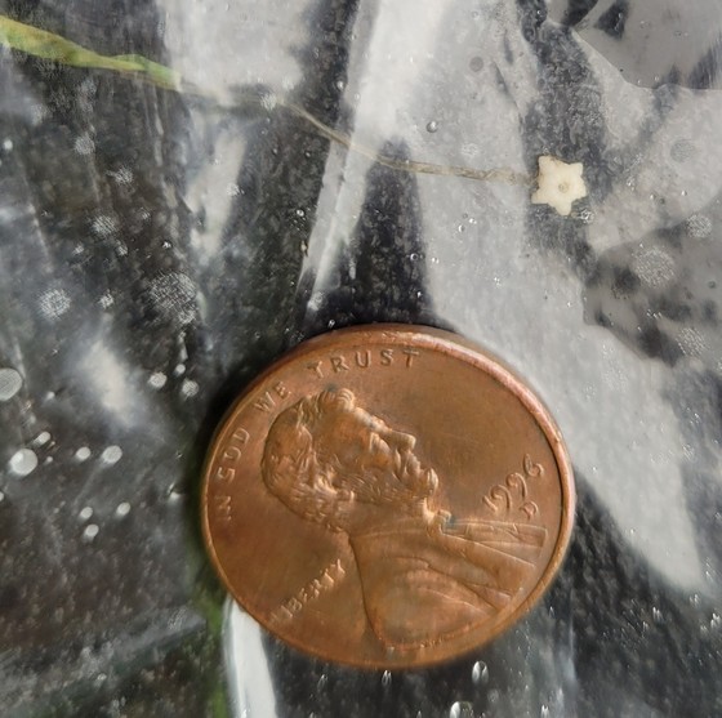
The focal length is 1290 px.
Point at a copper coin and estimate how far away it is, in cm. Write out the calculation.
Position in the image: (388, 498)
Edge pixels: (203, 505), (571, 490)
Span in the image = √((571 - 203)² + (505 - 490)²) = 368 px
Physical span ≈ 1.9 cm
Distance = focal length × physical span / span in the image = 1290 × 1.9 / 368 = 6.7 cm
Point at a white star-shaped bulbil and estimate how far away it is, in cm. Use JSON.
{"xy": [558, 184], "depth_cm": 6.5}
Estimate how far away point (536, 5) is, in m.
0.06
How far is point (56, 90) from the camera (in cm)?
6.2
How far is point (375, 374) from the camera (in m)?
0.06
